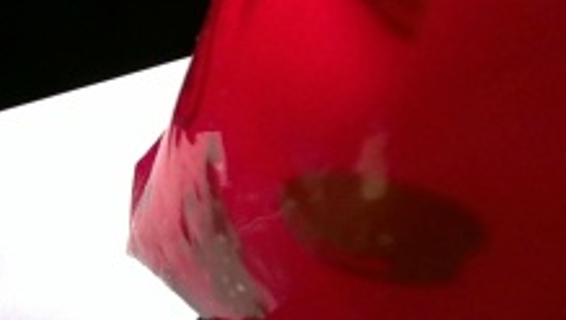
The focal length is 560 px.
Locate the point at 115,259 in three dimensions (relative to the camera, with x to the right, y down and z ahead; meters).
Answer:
(-0.075, 0.044, 0.244)

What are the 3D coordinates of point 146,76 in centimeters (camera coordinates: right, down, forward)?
(-10.0, -6.1, 40.8)

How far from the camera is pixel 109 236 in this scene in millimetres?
256

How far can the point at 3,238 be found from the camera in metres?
0.258

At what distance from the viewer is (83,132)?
1.118ft

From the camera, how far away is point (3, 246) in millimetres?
253

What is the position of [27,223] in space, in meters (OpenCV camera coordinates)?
(-0.127, 0.031, 0.267)

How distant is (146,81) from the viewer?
399 millimetres

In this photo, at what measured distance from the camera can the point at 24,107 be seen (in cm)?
37.6

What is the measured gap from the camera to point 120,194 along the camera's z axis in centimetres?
28.4

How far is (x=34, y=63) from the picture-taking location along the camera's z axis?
86.1 cm

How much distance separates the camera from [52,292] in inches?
8.95
